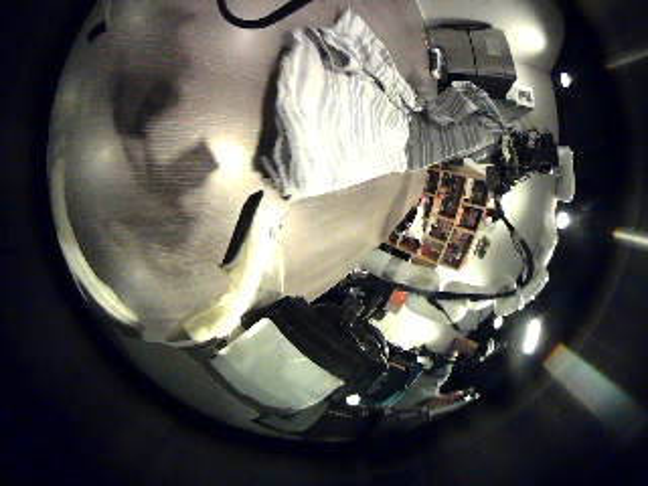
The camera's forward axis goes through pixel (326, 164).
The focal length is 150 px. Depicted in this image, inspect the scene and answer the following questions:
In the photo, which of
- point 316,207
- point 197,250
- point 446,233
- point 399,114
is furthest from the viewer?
point 446,233

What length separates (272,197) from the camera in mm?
155

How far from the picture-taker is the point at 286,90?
0.127 meters

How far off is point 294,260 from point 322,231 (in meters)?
0.060

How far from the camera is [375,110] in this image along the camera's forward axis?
9.64 inches

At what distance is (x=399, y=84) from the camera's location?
1.009ft

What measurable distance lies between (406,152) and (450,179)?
2253 millimetres

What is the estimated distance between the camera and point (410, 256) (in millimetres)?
2146

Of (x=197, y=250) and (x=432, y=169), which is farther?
(x=432, y=169)

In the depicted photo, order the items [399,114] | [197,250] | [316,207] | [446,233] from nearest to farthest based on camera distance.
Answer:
[197,250], [316,207], [399,114], [446,233]

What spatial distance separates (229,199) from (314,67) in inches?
6.06

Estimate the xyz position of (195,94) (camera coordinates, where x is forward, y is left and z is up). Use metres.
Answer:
(0.087, 0.101, 0.054)

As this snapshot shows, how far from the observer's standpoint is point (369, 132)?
0.240 m

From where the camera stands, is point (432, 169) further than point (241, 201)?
Yes

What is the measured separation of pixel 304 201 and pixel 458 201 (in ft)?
8.779

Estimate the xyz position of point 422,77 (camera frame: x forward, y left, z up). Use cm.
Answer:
(50.1, -38.6, 34.7)

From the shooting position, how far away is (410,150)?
402 millimetres

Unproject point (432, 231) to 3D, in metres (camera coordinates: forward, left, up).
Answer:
(2.024, -1.704, -1.094)

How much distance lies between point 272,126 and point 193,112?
71 millimetres

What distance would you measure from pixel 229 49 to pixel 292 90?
69mm

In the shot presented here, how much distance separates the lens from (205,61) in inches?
3.35

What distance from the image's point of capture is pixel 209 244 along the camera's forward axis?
0.111m

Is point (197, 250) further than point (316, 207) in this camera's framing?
No
